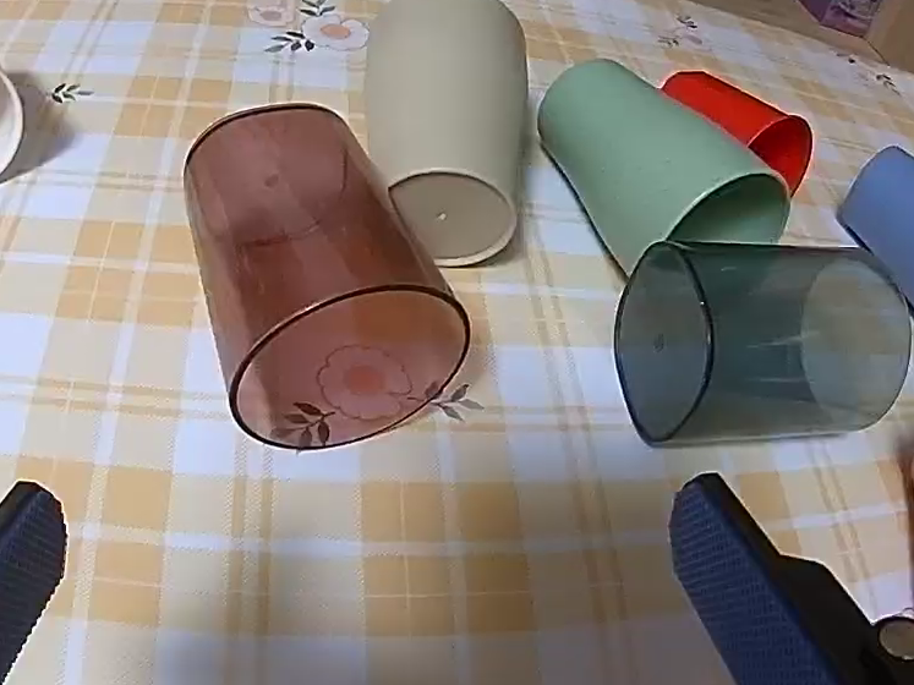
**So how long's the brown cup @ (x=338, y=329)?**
107 millimeters

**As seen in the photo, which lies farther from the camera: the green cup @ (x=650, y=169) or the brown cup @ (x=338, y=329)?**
The green cup

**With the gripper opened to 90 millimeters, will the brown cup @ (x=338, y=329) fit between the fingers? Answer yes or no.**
Yes

